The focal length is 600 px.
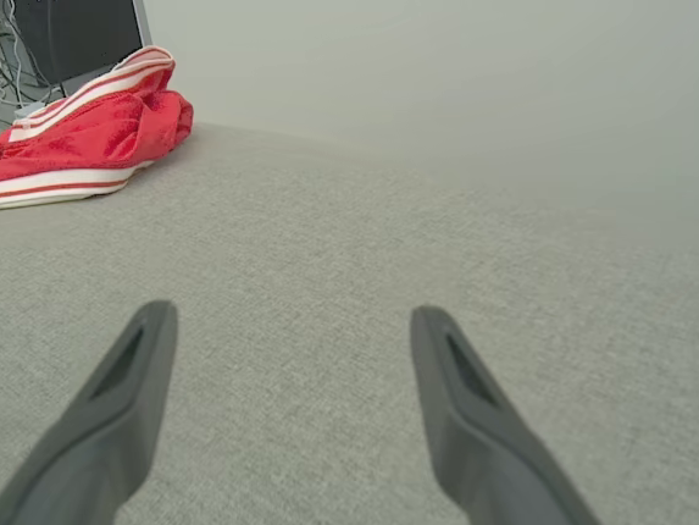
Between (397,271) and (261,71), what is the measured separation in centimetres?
68.5

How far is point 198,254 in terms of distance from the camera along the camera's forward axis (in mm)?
326

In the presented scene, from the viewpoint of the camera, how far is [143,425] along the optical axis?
0.081 metres

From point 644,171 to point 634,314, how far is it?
0.415 meters

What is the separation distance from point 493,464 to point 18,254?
34.8 cm

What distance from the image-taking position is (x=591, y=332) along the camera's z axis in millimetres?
255

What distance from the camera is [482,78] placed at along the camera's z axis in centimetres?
68.7

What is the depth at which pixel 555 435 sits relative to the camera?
8.19 inches

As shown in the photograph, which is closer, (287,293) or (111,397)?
(111,397)

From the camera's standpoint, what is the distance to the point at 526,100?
667mm

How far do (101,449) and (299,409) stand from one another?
0.502 ft

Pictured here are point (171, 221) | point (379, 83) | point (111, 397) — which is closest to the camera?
point (111, 397)

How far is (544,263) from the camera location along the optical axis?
304 millimetres

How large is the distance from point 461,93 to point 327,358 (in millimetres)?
539

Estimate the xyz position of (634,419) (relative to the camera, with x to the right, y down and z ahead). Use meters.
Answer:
(0.100, 0.055, 0.213)

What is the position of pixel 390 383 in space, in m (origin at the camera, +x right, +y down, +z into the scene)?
(0.016, 0.047, 0.231)

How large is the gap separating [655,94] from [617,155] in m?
0.070

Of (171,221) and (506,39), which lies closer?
(171,221)

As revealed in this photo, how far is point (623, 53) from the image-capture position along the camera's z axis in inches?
23.07

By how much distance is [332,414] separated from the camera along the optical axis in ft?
0.720

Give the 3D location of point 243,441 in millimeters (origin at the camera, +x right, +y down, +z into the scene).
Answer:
(-39, 65, 212)

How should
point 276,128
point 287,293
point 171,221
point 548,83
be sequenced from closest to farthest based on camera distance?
point 287,293
point 171,221
point 548,83
point 276,128

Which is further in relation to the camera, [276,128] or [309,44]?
[276,128]
